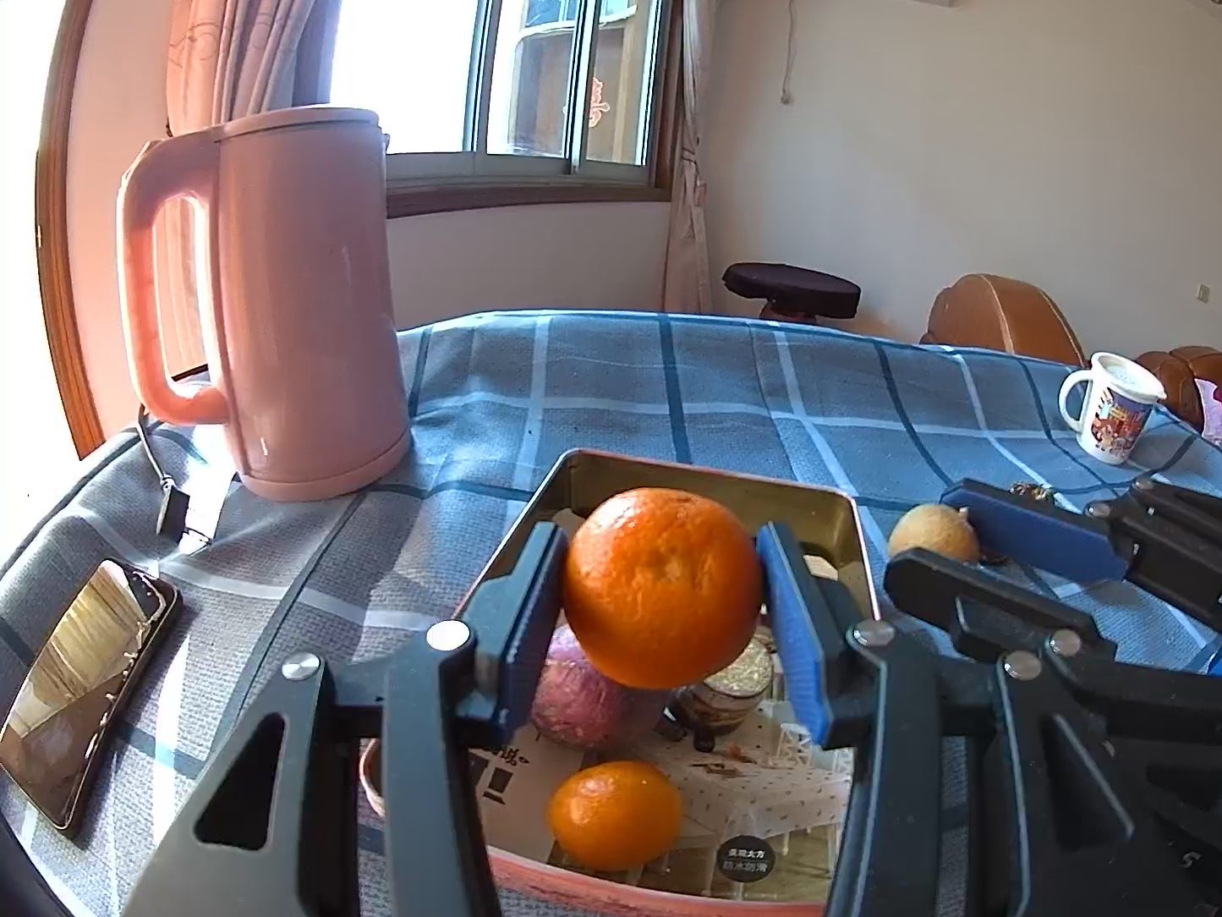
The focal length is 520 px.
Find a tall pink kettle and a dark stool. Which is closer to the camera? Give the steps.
Tall pink kettle: at (288, 189), depth ≈ 20.4 cm
Dark stool: at (805, 296), depth ≈ 203.9 cm
Comparison: 20.4 < 203.9
Closer to the camera: tall pink kettle
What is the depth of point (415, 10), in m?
0.916
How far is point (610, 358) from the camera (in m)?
0.413
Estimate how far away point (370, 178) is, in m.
0.253
